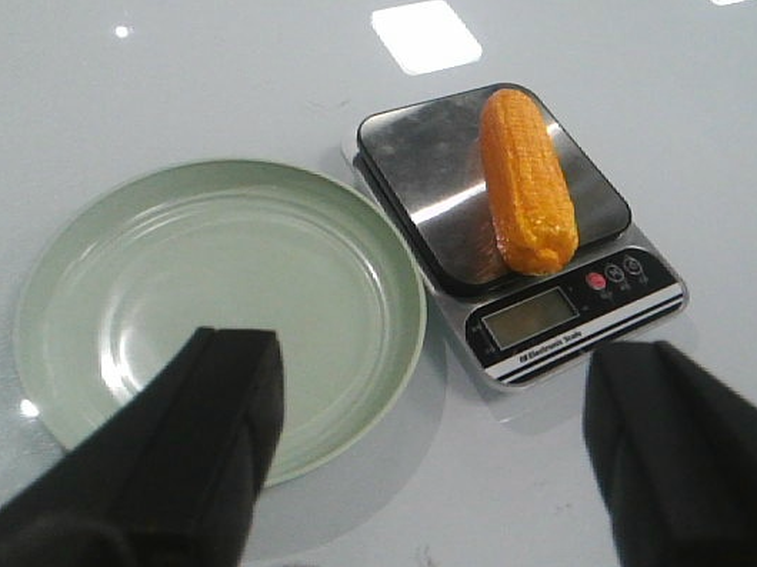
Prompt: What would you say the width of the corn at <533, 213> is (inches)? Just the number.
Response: 1.7

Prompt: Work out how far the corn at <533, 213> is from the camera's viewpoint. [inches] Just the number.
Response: 14.4

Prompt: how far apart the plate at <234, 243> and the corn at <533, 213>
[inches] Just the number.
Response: 6.7

